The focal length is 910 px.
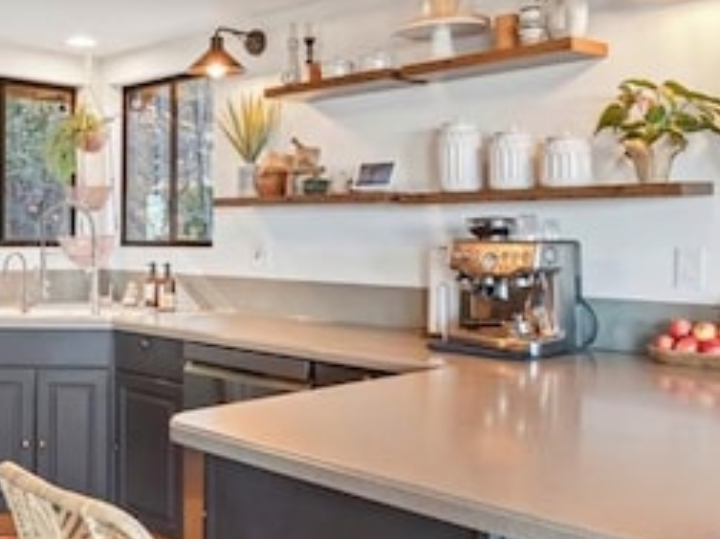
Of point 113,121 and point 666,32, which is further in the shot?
point 113,121

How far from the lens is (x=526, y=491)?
1.34 metres

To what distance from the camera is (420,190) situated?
138 inches

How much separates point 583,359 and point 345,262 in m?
1.19

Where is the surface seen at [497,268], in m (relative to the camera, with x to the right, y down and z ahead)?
(0.40, -0.01, 2.83)

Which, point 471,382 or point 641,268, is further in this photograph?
point 641,268

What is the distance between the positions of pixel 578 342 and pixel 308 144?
4.83ft

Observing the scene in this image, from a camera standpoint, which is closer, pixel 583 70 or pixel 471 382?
pixel 471 382

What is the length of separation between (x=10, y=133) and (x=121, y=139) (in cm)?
59

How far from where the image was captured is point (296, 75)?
370 cm

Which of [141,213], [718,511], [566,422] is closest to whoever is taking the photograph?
[718,511]

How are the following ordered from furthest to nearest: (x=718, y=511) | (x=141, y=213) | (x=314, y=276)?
(x=141, y=213), (x=314, y=276), (x=718, y=511)

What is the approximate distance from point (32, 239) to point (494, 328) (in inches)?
106

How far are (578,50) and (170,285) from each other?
218cm

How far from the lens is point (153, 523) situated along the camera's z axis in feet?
11.5

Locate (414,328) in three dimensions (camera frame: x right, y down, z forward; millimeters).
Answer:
(188, 220, 3547)

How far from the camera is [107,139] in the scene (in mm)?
4591

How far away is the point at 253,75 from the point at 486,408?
2.45 metres

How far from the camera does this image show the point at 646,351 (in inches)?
115

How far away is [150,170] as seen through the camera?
184 inches

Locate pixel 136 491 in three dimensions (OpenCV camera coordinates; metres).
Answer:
(-0.89, 0.87, 3.53)

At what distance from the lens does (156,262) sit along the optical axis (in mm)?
4527

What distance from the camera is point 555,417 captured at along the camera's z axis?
1.94 meters
